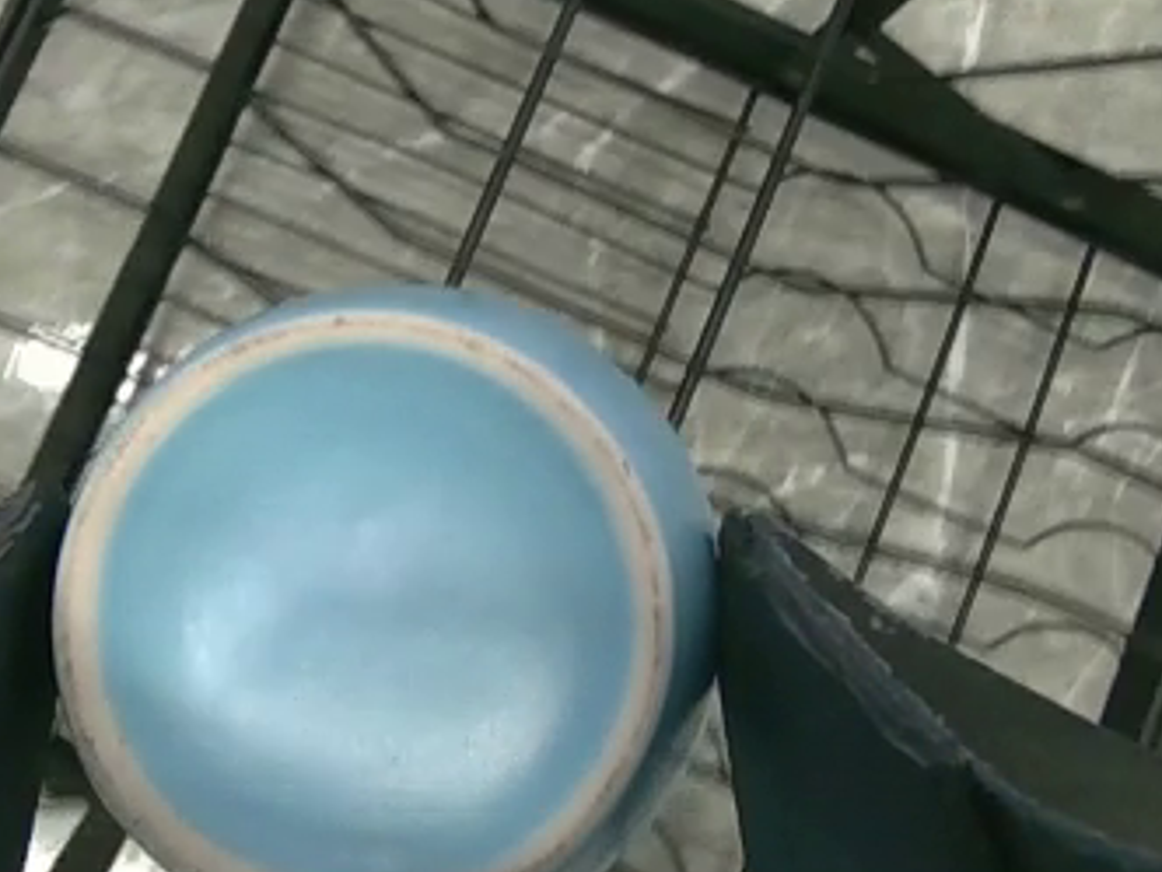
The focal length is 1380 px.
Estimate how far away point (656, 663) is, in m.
0.123
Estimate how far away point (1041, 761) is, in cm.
8.1
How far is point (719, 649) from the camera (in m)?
0.138
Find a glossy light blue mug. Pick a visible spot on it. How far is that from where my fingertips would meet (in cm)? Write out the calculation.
Where the fingertips would meet: at (402, 536), depth ~ 14.9 cm
Glossy light blue mug: at (376, 576), depth ~ 12.2 cm
Forward = object depth - fingertip depth = 12.2 - 14.9 = -2.7 cm
Right of the fingertips ~ -0.1 cm
Down from the fingertips ~ 0.0 cm
Total distance = sqrt(forward**2 + right**2 + down**2) = sqrt((-2.7)**2 + (-0.1)**2 + 0.0**2) = 2.7 cm
